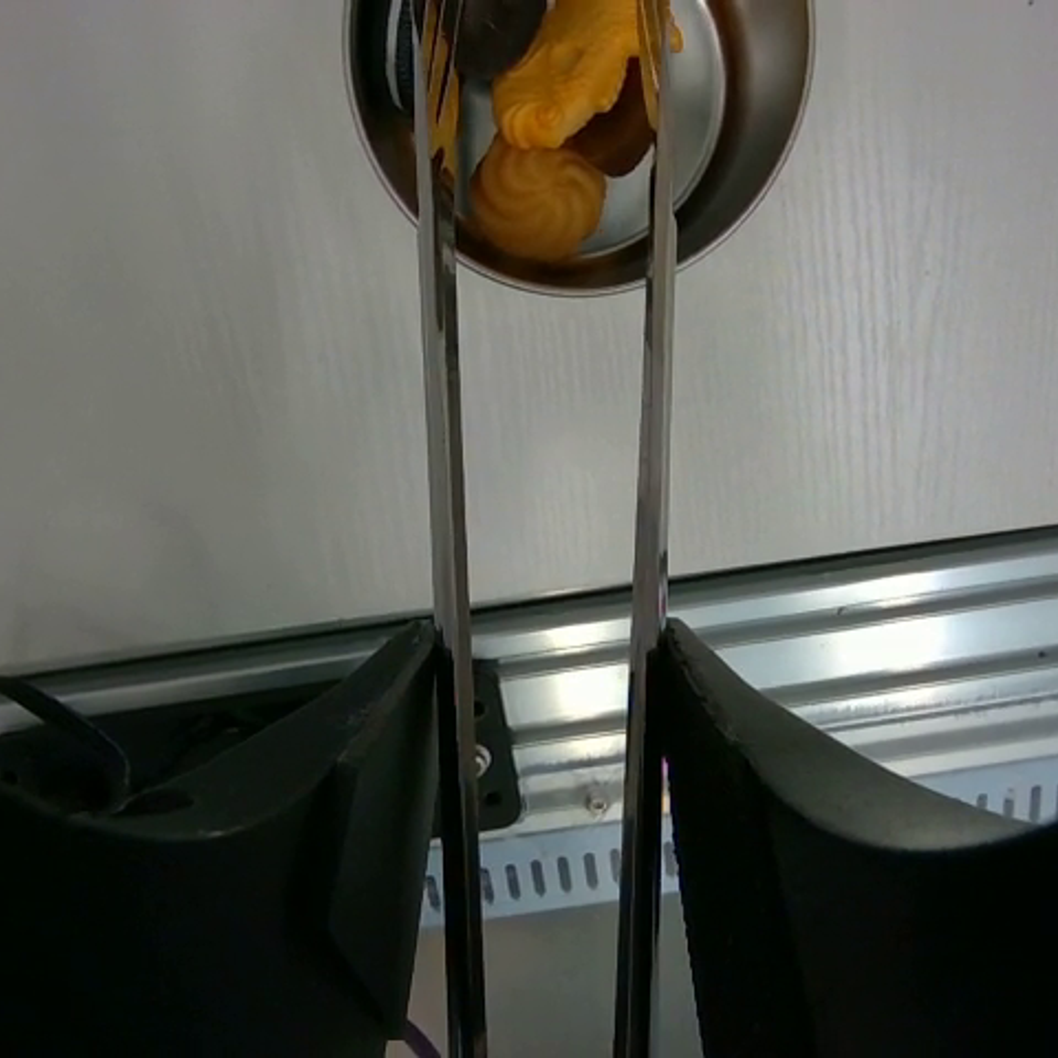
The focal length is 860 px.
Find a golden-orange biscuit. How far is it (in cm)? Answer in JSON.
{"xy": [536, 199], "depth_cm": 25.8}
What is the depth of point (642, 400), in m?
0.297
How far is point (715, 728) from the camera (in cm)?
9.7
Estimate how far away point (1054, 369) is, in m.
0.299
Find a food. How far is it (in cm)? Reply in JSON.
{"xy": [613, 142], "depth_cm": 25.1}
